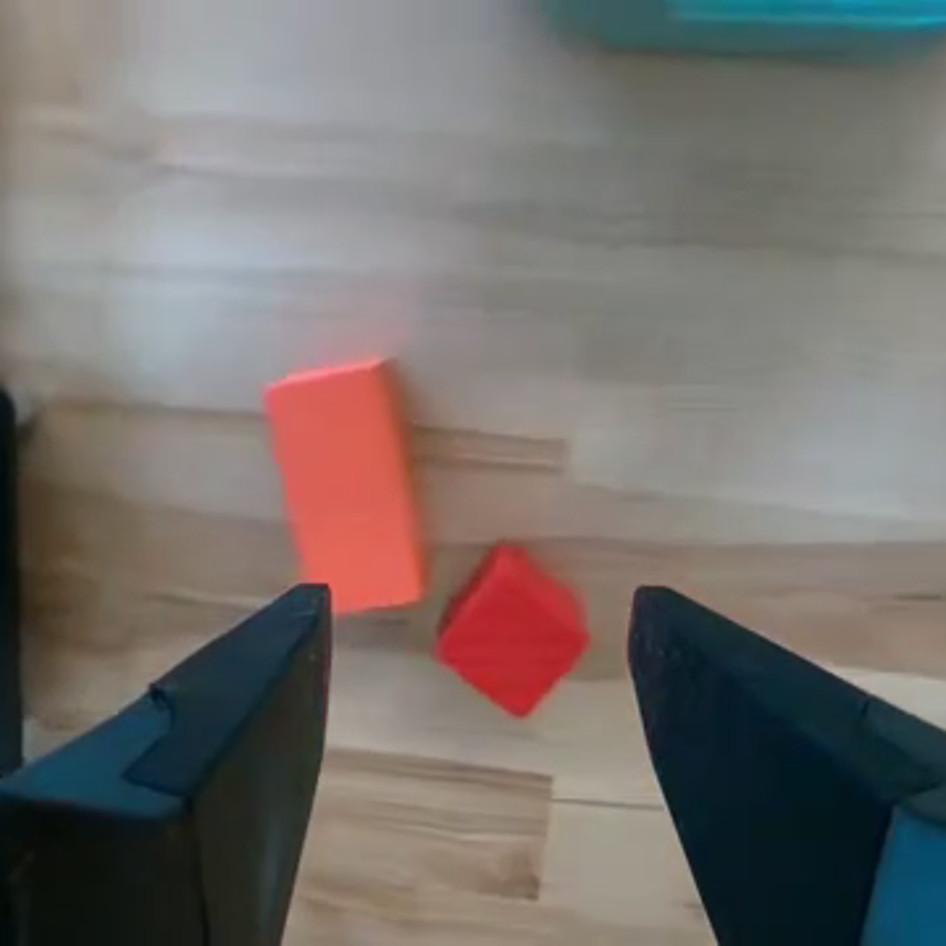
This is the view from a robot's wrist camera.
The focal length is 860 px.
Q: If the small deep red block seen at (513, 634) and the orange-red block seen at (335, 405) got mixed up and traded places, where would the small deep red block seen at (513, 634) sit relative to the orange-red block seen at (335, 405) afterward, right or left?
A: Left.
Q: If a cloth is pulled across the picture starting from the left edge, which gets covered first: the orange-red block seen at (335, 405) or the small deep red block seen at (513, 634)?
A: The orange-red block.
